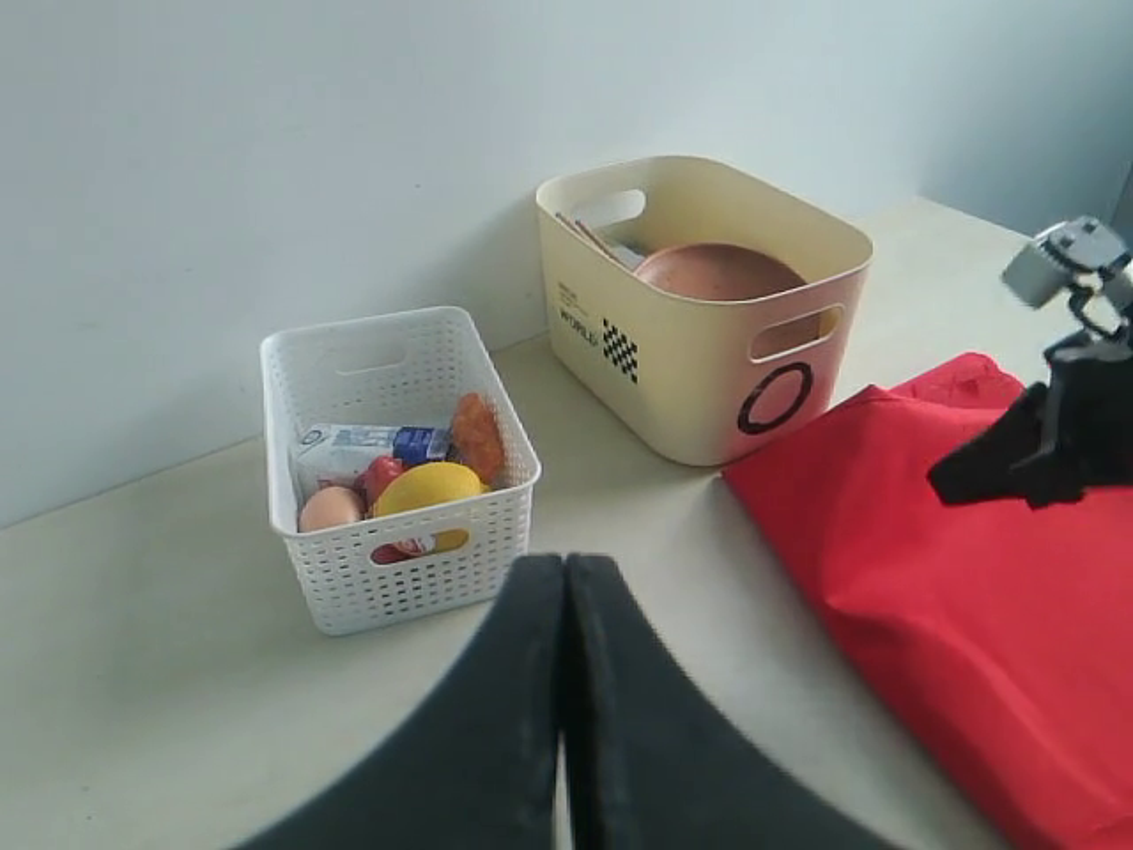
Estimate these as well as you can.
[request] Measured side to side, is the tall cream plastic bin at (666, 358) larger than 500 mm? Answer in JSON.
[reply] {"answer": false}
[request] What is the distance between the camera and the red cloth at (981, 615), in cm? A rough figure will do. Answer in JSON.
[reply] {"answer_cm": 52}
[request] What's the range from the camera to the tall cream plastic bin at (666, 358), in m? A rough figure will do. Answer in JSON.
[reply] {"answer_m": 0.59}
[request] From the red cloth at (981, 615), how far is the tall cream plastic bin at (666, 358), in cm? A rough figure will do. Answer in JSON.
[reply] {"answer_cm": 24}
